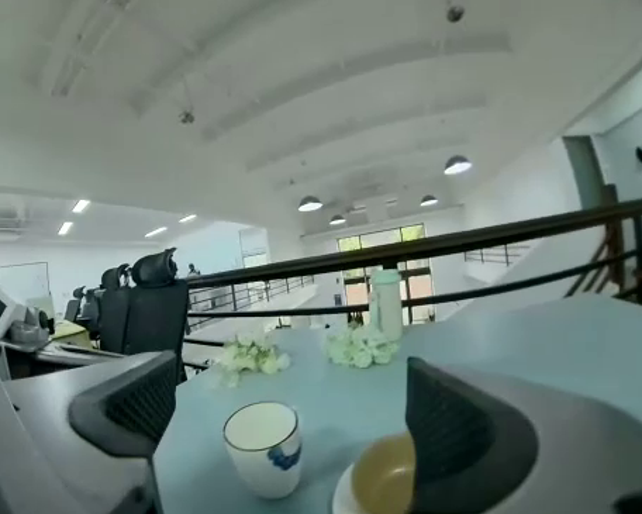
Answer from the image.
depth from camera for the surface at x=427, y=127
About 155.2 inches
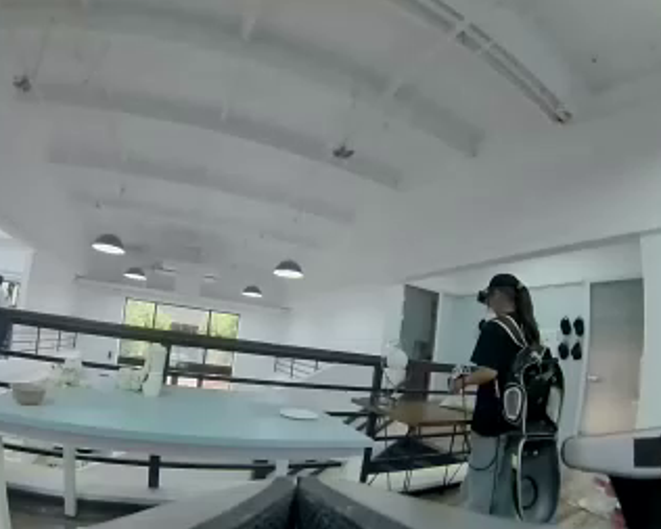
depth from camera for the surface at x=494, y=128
About 135.8 inches
